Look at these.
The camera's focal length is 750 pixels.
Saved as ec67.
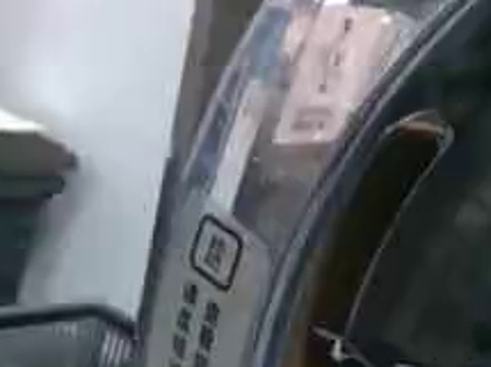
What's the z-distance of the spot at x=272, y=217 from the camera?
0.239m from the camera.

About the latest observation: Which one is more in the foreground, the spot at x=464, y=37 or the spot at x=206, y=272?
It looks like the spot at x=464, y=37 is nearer.

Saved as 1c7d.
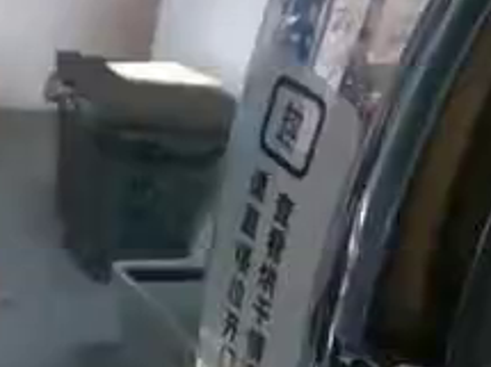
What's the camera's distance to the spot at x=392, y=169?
Maybe 0.189m.

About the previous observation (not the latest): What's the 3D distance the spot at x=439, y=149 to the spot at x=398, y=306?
Approximately 0.062m.

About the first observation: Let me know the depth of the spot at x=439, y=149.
I'd estimate 0.246m.

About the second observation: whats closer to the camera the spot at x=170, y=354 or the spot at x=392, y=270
That would be the spot at x=392, y=270.

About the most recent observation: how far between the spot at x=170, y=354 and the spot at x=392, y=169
I'd say 0.846m.

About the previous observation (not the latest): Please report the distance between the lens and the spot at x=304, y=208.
The camera is 0.231m from the spot at x=304, y=208.

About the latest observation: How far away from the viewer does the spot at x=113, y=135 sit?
1.587m or so.

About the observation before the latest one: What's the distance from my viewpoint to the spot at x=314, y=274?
Looks like 0.240m.

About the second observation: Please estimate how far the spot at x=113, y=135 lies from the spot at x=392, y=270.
Somewhere around 1.439m.

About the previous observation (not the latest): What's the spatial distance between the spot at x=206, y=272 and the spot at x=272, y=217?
Roughly 0.037m.

